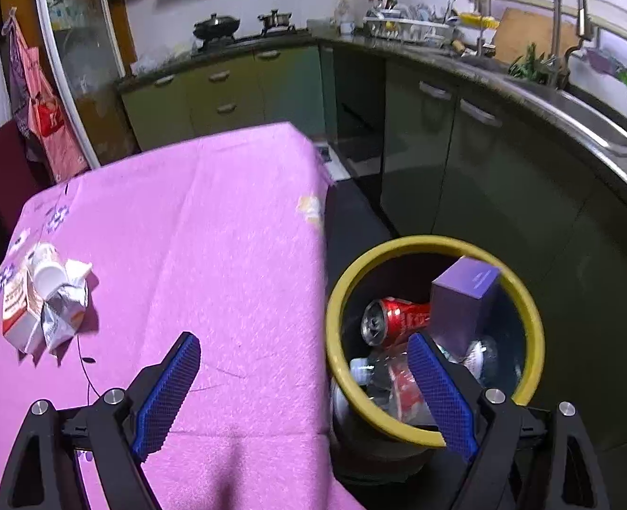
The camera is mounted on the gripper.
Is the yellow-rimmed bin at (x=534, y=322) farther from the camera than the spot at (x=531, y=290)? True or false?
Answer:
false
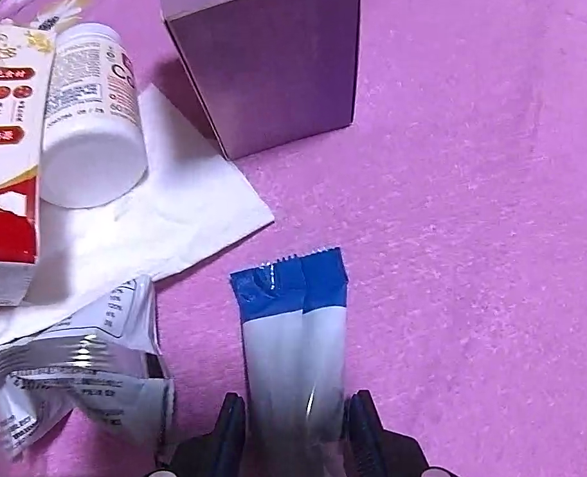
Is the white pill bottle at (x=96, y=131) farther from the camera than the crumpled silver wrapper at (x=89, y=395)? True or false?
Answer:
true
